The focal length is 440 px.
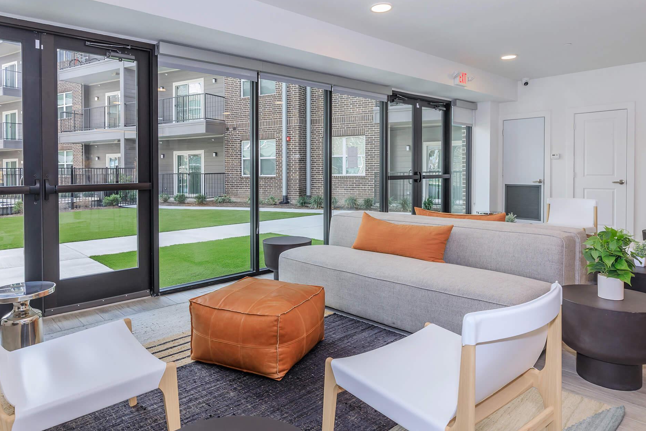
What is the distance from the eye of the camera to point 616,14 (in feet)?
13.1

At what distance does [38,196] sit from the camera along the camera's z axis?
334cm

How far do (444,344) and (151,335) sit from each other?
2114 millimetres

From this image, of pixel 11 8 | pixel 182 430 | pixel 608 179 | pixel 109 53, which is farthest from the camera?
pixel 608 179

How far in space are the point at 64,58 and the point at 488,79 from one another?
215 inches

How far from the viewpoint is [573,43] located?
4.90 metres

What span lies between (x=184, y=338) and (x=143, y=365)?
4.59ft

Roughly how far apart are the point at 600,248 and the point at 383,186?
3.84 meters

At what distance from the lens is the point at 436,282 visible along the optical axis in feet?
8.55

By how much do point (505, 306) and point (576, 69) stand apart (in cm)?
538

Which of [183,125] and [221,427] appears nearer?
[221,427]

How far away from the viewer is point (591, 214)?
4299 millimetres

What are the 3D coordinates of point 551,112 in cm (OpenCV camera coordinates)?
(358, -161, 670)

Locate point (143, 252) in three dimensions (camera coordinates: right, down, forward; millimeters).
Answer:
(-1587, 324, 3928)

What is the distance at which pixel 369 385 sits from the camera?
54.2 inches

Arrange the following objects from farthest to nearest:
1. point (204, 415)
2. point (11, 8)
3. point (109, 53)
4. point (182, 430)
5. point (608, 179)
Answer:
point (608, 179) → point (109, 53) → point (11, 8) → point (204, 415) → point (182, 430)

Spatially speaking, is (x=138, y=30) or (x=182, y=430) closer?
(x=182, y=430)

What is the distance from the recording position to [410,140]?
6313 mm

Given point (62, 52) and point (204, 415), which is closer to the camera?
point (204, 415)

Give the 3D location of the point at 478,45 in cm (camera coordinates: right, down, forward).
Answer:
(180, -198, 499)

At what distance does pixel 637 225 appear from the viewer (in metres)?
6.05

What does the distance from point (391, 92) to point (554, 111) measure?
2834 mm

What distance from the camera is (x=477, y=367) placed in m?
1.17
